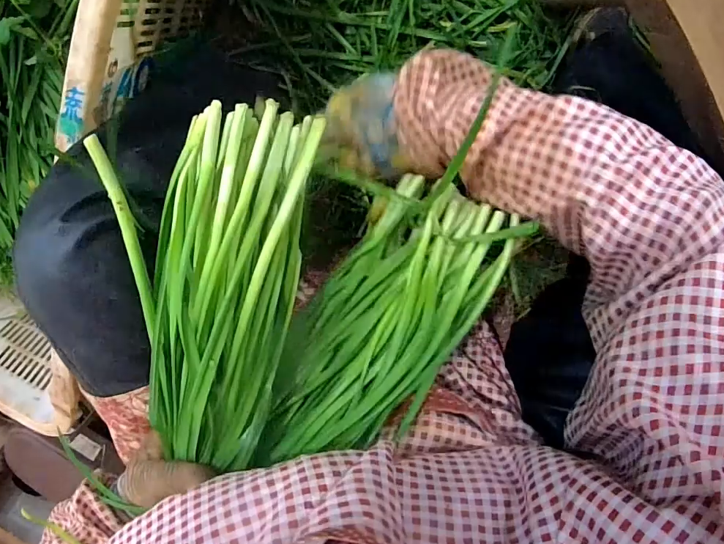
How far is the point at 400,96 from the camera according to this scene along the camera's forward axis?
274 mm

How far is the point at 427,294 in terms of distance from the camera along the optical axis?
0.274 metres

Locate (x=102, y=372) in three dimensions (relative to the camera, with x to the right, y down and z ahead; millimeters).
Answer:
(-164, 70, 252)

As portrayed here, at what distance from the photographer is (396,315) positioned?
10.68 inches

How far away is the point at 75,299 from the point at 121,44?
22.6 cm

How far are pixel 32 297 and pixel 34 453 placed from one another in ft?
2.145

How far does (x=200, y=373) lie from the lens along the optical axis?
0.220 meters

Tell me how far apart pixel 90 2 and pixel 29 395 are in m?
0.523

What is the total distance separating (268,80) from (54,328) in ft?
1.265

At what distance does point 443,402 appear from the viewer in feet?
0.974

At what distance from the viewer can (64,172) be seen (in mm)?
233

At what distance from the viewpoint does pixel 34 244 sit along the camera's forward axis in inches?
8.12

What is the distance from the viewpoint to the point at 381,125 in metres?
0.297

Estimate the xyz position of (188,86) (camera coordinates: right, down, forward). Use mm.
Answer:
(-172, -188, 404)

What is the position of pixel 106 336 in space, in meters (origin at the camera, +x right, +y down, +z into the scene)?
(-0.151, 0.043, 0.238)

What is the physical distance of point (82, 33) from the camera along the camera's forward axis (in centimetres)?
22.7
